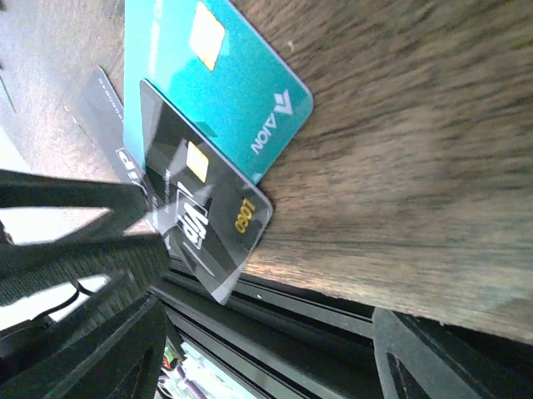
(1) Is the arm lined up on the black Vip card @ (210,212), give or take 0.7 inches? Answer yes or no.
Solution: No
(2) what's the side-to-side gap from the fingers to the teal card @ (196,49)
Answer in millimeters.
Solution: 16 left
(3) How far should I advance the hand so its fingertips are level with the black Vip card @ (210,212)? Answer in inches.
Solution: 0.9
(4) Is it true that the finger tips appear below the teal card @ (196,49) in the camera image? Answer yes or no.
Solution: Yes
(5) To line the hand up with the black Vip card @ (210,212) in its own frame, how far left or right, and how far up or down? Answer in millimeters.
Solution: 20 left; 23 up
